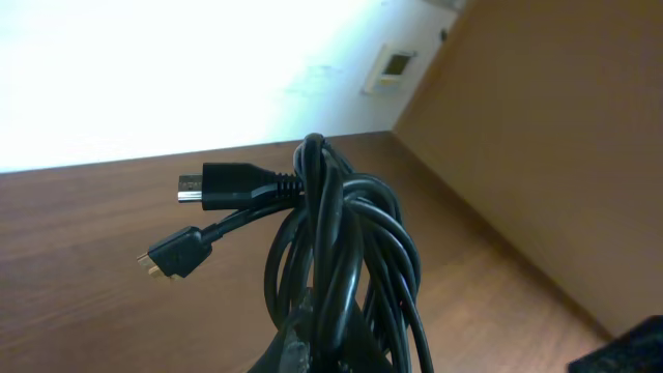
Prompt: Looking at this photo, what's the depth of the surface at (407, 143)? Use a full sentence.
Response: The camera is separated from the surface at (407, 143) by 41.4 inches.

Prompt: How do the surface at (634, 227) and the surface at (209, 205) compare, which is closer to the camera? Use a full sentence.
Response: The nearer to the camera, of the surface at (634, 227) and the surface at (209, 205), is the surface at (209, 205).

Prompt: I need to know: is the surface at (372, 59) nearer the camera than the surface at (466, 150) is?
Response: Yes.

Prompt: Please tell me the depth of the surface at (508, 85) as seen from the camera. Use a full sentence.
Response: Relative to the camera, the surface at (508, 85) sits at a depth of 32.4 inches.

Prompt: Please tell me the depth of the surface at (636, 201) as seen from the camera. Use a full sentence.
Response: From the lens, the surface at (636, 201) is about 27.0 inches away.

